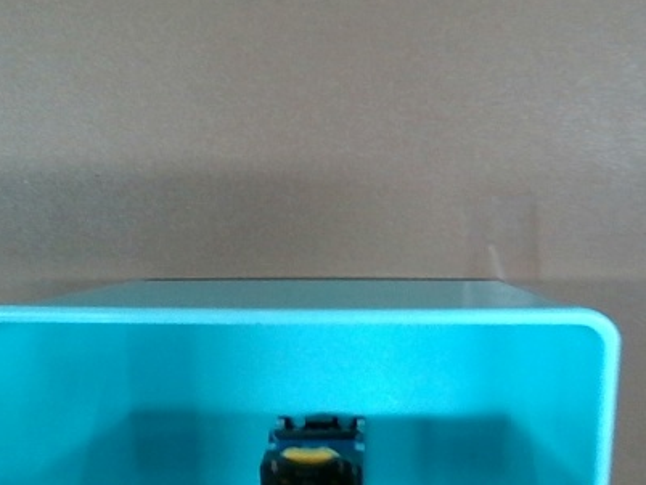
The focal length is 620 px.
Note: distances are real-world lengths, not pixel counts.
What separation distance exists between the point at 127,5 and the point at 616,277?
178mm

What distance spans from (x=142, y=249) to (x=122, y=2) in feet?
0.26

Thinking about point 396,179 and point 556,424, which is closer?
point 556,424

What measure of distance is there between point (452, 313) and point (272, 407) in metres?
0.09

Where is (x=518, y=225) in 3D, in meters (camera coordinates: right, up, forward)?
(0.063, 0.005, 0.200)

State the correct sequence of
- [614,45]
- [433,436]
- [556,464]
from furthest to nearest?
1. [433,436]
2. [614,45]
3. [556,464]

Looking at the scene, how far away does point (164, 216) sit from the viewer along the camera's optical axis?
0.21 meters

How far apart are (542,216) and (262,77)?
99mm

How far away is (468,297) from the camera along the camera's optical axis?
0.561ft

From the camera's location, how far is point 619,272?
19.9 cm

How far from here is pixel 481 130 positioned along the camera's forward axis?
0.20 m

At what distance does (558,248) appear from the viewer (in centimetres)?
20.0

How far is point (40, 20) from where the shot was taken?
0.667 feet

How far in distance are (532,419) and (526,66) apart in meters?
0.11

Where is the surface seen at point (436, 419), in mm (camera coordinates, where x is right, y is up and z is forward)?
(39, -62, 212)

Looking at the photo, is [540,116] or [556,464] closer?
[556,464]

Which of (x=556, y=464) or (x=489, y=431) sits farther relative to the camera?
(x=489, y=431)

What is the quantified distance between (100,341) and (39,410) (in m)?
0.04

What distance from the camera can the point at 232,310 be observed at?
6.20 inches

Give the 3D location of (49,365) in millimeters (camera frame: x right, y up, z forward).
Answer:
(-75, -34, 173)

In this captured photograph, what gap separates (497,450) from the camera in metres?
0.21

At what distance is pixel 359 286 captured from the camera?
0.19 m

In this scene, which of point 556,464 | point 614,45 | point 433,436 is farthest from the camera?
point 433,436
